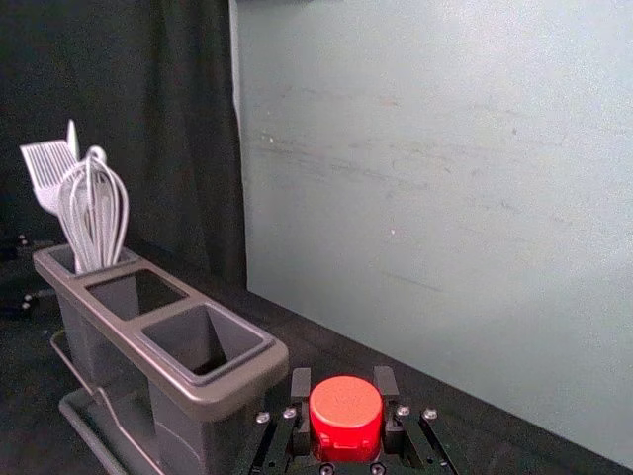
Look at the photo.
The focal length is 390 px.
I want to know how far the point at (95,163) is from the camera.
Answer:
About 27.0 cm.
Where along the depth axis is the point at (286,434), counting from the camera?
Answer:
About 12.1 cm.
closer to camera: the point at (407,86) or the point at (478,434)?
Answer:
The point at (478,434).
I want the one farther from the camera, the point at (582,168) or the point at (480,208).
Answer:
The point at (480,208).
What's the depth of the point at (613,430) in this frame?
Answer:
About 61.0 cm.
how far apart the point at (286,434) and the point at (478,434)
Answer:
About 31.7 cm.
